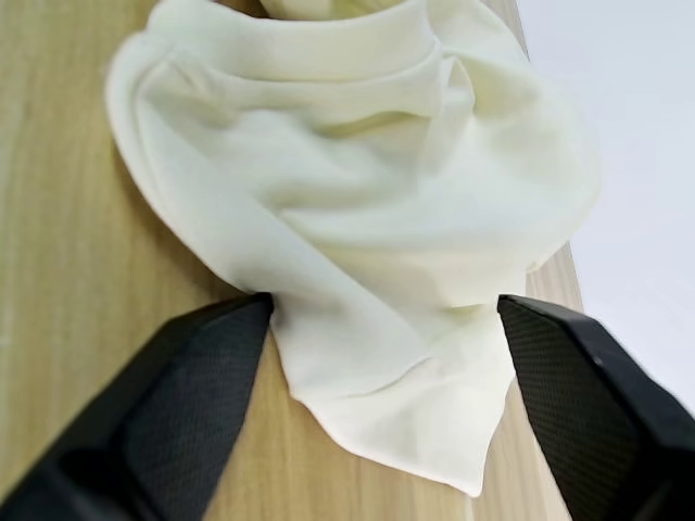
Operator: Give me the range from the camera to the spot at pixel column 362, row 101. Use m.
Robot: 0.109 m
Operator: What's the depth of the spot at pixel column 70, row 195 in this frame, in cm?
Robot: 7.7 cm
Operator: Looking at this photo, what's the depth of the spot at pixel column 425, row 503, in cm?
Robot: 14.3 cm
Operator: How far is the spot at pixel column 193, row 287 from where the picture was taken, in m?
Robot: 0.089 m
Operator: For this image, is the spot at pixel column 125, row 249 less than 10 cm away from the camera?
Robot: Yes
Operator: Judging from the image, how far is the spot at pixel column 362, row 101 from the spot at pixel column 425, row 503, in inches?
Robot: 6.4 in
